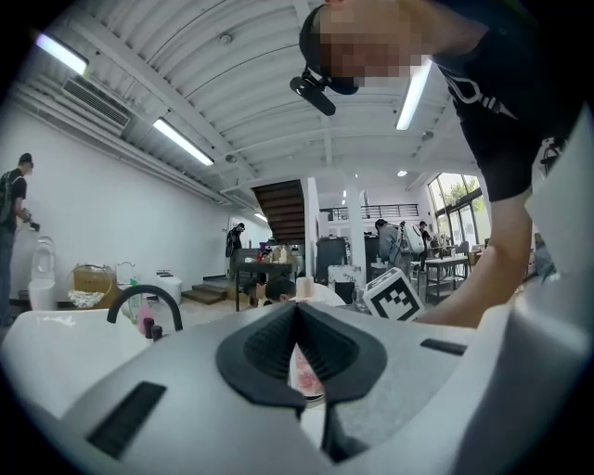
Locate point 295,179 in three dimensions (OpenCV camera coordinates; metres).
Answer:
(-0.018, -1.176, 2.818)

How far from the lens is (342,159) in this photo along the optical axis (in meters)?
2.390

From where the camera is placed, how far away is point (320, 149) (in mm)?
2238

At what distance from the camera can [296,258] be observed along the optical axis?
288.0 centimetres

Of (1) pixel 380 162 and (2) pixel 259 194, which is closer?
(1) pixel 380 162

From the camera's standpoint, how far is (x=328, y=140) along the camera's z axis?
5.969 feet

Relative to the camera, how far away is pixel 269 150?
2257 mm

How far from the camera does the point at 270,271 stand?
2017 mm

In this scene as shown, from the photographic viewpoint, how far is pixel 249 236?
511.1cm

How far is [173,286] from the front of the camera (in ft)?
6.086

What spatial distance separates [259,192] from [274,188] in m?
0.394

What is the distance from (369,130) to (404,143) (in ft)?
2.505

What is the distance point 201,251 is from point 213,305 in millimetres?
1544

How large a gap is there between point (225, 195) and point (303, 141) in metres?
2.338

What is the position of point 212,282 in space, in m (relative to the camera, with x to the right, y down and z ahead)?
(-2.151, 1.207, 3.155)

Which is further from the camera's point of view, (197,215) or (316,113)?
(197,215)

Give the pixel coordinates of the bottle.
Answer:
(303, 368)

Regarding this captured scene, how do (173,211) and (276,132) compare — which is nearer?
(276,132)
